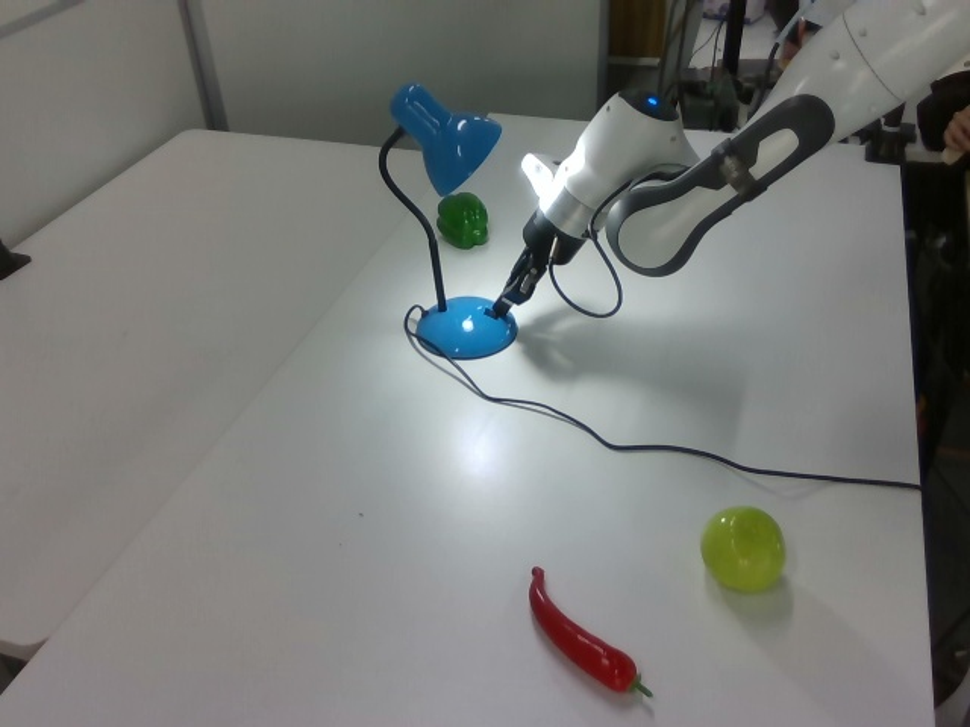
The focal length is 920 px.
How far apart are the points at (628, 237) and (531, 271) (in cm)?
20.2
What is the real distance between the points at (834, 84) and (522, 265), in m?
0.437
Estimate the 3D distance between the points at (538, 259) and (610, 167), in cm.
16.0
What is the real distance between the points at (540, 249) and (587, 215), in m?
0.080
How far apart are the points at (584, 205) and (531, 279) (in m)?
0.129
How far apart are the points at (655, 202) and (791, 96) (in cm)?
16.6
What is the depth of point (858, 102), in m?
0.895
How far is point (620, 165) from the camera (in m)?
1.040
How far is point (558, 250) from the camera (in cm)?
113.8
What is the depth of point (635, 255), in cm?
99.2
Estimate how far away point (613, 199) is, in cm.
108.3
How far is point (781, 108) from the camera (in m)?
0.898
